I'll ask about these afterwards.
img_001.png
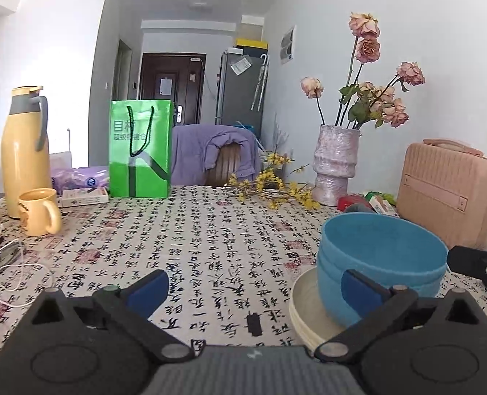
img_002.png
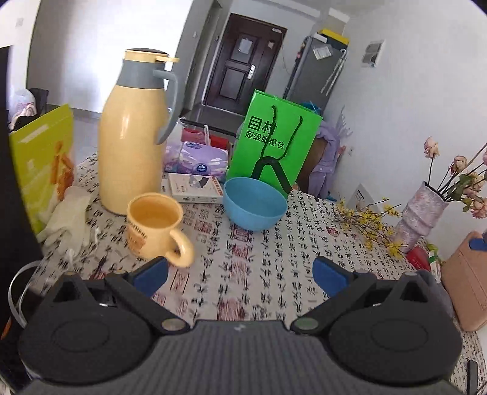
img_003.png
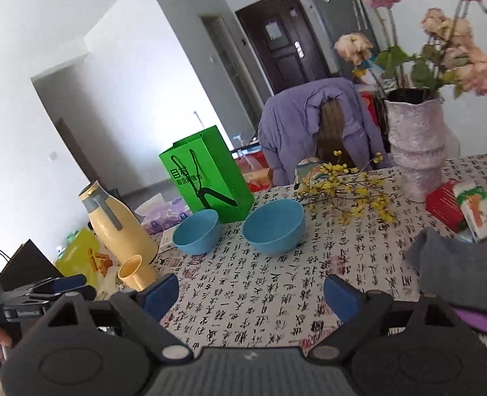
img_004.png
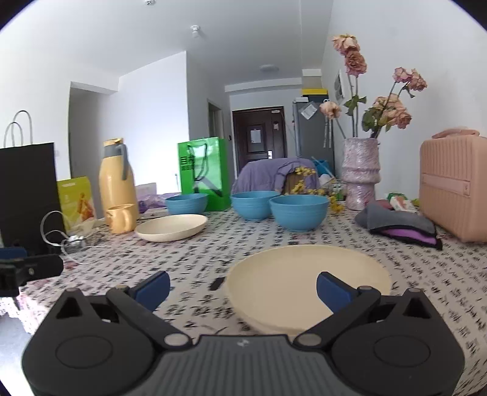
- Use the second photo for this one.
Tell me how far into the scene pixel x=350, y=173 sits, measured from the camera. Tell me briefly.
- Roughly 70.3 inches.
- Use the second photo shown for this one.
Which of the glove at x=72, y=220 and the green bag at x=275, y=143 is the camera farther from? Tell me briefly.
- The green bag sits farther back.
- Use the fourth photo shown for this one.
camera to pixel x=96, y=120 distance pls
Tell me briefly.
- 121.8 inches.
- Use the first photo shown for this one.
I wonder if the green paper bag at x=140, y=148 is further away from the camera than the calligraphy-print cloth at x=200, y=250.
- yes
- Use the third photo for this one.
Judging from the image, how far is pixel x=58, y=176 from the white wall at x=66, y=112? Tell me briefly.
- approx 72.9 inches
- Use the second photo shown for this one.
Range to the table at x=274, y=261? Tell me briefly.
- Close to 17.5 inches.
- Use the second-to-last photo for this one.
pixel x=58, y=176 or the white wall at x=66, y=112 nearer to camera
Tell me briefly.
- Pixel x=58, y=176 sits closer.
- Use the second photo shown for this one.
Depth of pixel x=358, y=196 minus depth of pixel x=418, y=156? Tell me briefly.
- 20.9 inches farther.
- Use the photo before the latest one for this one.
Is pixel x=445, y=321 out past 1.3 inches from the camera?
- yes
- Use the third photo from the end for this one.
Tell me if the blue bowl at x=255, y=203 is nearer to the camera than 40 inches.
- yes
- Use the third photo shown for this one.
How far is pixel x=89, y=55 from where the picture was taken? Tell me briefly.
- Estimated at 106.7 inches.
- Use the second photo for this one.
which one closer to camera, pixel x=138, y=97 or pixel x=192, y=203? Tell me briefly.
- Going with pixel x=138, y=97.
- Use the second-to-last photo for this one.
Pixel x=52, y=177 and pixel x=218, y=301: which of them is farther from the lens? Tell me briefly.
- Pixel x=52, y=177 sits farther back.
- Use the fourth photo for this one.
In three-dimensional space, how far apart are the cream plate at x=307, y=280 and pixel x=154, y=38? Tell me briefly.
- Estimated: 126.9 inches.
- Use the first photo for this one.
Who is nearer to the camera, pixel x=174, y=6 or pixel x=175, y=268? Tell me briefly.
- Pixel x=175, y=268 sits closer.
